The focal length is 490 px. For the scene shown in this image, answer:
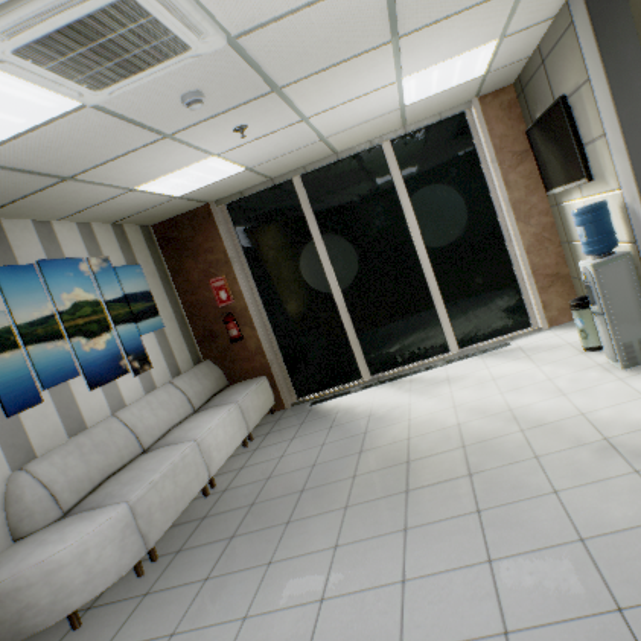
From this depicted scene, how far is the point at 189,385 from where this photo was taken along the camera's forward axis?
22.0ft

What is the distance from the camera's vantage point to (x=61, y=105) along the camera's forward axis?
310cm

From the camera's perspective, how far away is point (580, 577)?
2.30m

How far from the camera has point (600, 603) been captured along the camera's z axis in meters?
2.12

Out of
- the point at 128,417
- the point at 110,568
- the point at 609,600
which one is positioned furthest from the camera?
the point at 128,417

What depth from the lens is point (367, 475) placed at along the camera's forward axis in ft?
13.9

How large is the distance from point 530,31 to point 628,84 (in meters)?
1.28

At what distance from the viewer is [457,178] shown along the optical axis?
6.71m

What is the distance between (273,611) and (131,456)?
2.74m

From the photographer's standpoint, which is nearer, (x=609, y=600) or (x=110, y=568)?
(x=609, y=600)

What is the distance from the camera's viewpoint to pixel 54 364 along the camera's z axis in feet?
16.1

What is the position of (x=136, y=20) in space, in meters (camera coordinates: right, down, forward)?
(-0.88, -1.45, 2.39)

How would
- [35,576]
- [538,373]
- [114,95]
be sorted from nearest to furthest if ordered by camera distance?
1. [114,95]
2. [35,576]
3. [538,373]

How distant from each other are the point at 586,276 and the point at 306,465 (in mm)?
3292

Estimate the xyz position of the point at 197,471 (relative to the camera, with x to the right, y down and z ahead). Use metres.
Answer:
(-1.22, 1.51, 5.03)

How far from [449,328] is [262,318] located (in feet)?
9.30

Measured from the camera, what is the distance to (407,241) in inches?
275

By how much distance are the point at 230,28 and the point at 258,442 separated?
485 cm

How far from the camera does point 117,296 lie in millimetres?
6186

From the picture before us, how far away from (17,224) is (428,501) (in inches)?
185

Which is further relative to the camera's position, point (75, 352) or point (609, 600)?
point (75, 352)

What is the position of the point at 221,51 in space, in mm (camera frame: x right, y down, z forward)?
(-602, -1673, 3040)
